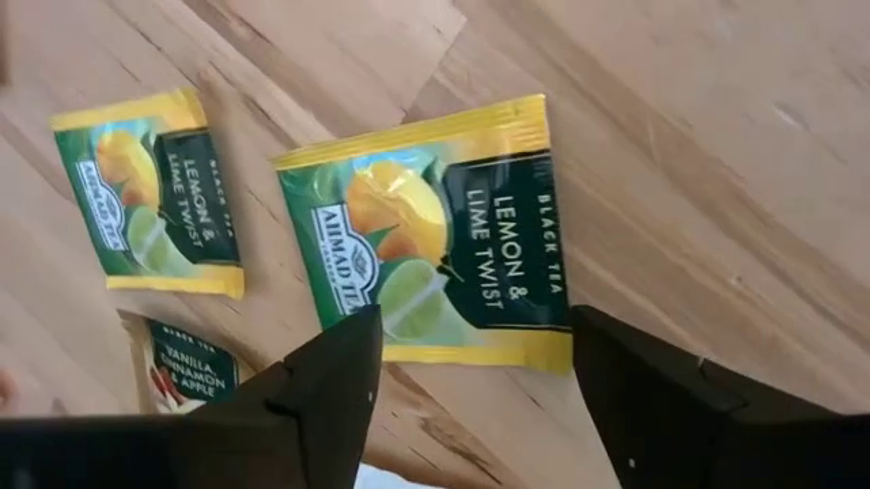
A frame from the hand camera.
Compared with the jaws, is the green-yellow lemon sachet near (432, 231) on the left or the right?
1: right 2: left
2
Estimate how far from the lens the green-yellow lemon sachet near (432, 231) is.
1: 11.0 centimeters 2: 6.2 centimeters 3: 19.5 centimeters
1
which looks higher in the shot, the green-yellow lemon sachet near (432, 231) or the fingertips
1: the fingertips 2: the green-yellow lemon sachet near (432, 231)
2
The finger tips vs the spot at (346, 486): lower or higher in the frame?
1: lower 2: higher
2
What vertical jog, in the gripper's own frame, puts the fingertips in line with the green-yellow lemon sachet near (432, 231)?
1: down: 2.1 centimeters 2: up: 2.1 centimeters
2
